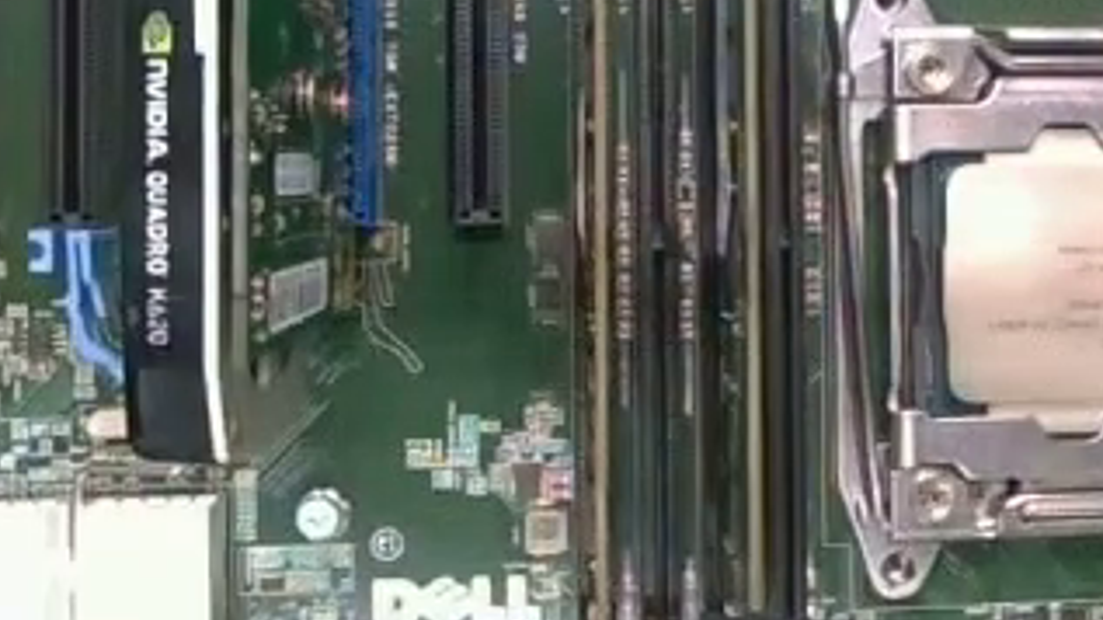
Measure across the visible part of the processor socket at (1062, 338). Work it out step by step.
Real span ≈ 8.3 cm
Endpoints: (1050, 27), (1071, 535)
Span in the image = √((1071 − 1050)² + (535 − 27)²) = 508 px
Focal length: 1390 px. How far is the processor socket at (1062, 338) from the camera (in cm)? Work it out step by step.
Depth = focal length × real span ÷ span in the image = 1390 × 8.3 ÷ 508 = 22.7 cm
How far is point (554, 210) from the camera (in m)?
0.223
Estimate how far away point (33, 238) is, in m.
0.201
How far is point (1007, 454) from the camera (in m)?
0.223
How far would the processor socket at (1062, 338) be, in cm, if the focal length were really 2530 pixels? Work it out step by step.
Depth = focal length × real span ÷ span in the image = 2530 × 8.3 ÷ 508 = 41.3 cm
